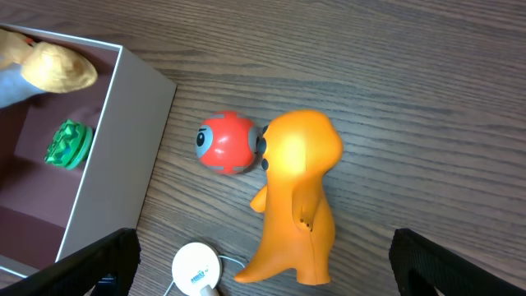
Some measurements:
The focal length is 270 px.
**Estimate the offset from the camera to the red ball in cm, expressed along x right, y up, z backward.**
(-2.8, 1.0, -22.5)

**How many cm is the green ribbed toy from the camera along each axis? The axes are x right, y up, z backward; give signed x, y, z.**
(-19.5, -0.3, -26.8)

**Measured from the camera, what are the coordinates of the painted eye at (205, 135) along x right, y up, z backward? Please use cm.**
(-4.7, 1.0, -22.7)

